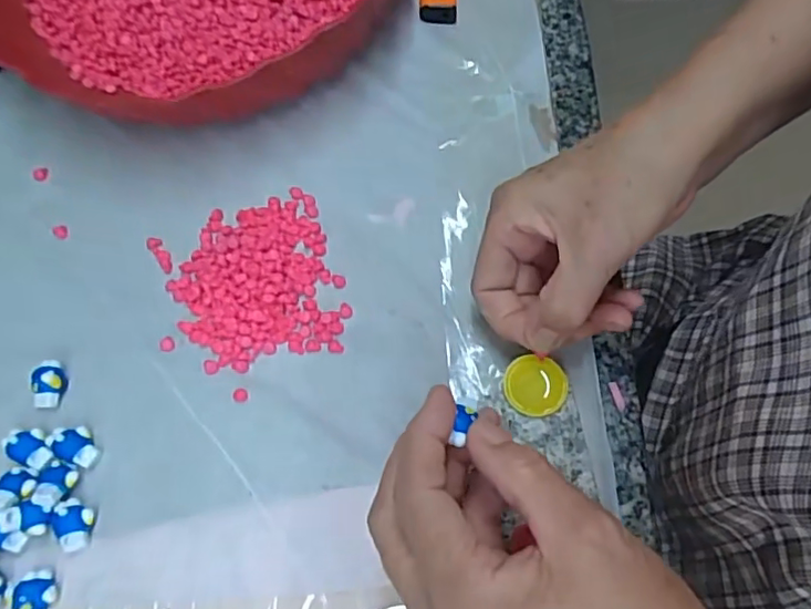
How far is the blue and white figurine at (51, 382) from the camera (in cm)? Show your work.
Edge pixels: (49, 360), (49, 410)
Physical size ~ 2.3 cm
Size in pixels = 410 - 360 = 50 px
Focal length ~ 620 px
Distance = focal length * physical size / size in pixels = 620 * 2.3 / 50 = 28.5 cm
